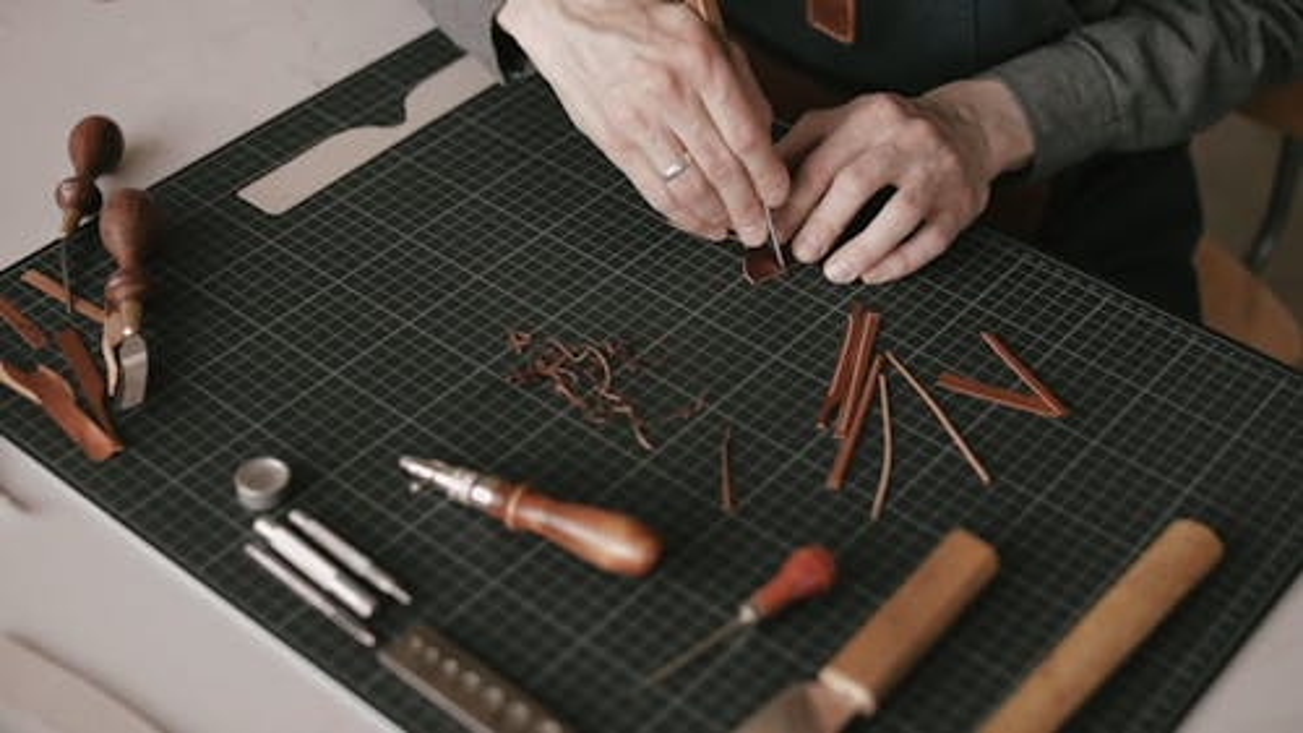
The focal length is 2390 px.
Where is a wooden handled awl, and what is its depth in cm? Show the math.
Pixel: (545, 517)
Endpoints: (400, 463), (658, 559)
Apparent size = √((658 − 400)² + (559 − 463)²) = 275 px
Physical size ≈ 13.0 cm
Depth = focal length × physical size ÷ apparent size = 2390 × 13.0 ÷ 275 = 113.0 cm
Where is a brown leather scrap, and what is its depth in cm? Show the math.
Pixel: (840, 369)
Endpoints: (822, 429), (858, 303)
Apparent size = √((858 − 822)² + (429 − 303)²) = 131 px
Physical size ≈ 6.5 cm
Depth = focal length × physical size ÷ apparent size = 2390 × 6.5 ÷ 131 = 118.6 cm
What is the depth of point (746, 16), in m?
1.50
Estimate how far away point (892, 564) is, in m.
1.13
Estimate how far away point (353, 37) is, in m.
1.48
